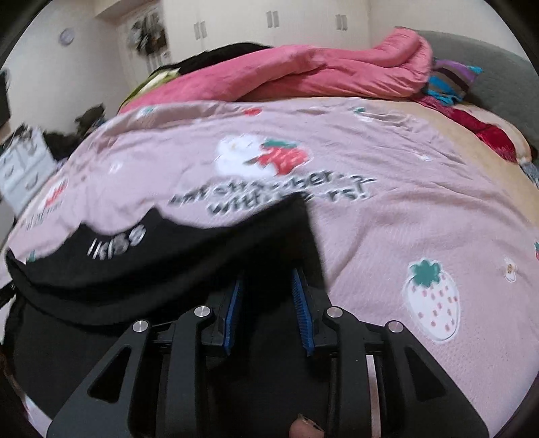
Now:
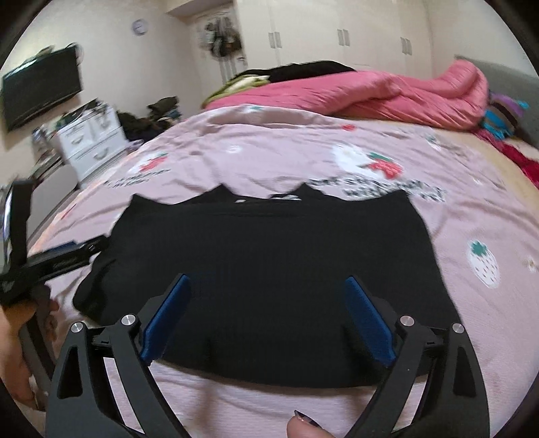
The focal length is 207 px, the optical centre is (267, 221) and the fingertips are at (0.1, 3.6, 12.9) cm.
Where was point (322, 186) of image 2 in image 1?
[181, 206]
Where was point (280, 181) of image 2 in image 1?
[141, 205]
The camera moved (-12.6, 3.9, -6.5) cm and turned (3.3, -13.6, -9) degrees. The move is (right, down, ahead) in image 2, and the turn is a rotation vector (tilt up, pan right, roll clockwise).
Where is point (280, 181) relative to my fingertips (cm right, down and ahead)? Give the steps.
Same point in image 1: (141, 205)
Lens distortion: too large to triangulate
Depth by eye ≈ 34.4 cm
Right of the camera ≈ 2.1 cm
Down from the camera ≈ -6.8 cm
From the fingertips = (right, down, depth) − fingertips = (2.1, -6.8, 34.4) − (0.1, 3.6, 12.9) = (2.0, -10.4, 21.5) cm
If I closed now, would that point be between the fingertips? no
